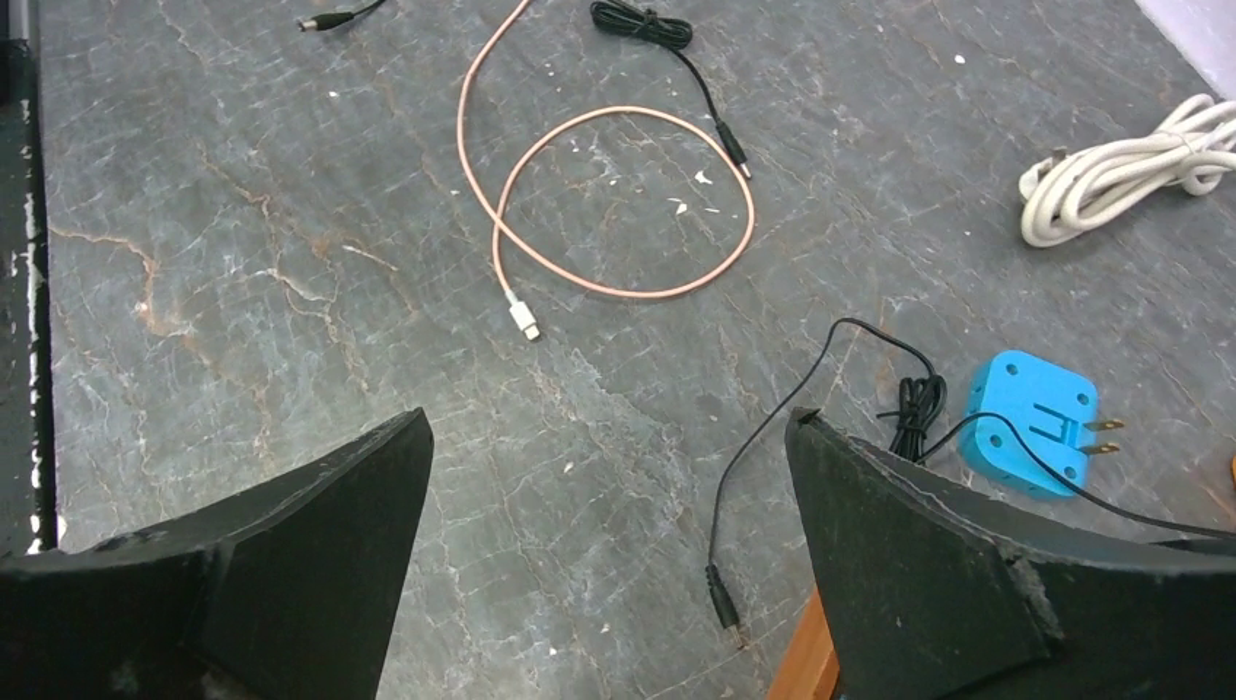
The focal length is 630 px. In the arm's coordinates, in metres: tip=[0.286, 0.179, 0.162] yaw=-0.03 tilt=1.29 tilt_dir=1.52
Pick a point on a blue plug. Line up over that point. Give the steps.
Blue plug: at (1026, 423)
Going straight down, the gripper lands at: (588, 518)
Error right in the image ~ 0.209 m
Error up in the image ~ 0.043 m
Image right, in the arm's axes = (cos(yaw), sin(yaw)) = (cos(-0.03), sin(-0.03)) = (1.000, -0.030)
Image up, in the arm's axes = (-sin(yaw), cos(yaw)) = (0.030, 1.000)
Move = error right * image right + error up * image up = 0.209 * (1.000, -0.030) + 0.043 * (0.030, 1.000) = (0.210, 0.037) m
New position = tip + move = (0.286, 0.179) + (0.210, 0.037) = (0.496, 0.216) m
Distance to move = sqrt(0.210**2 + 0.037**2) = 0.213 m
Already lined up (within 0.02 m)? 0.213 >= 0.02, so no
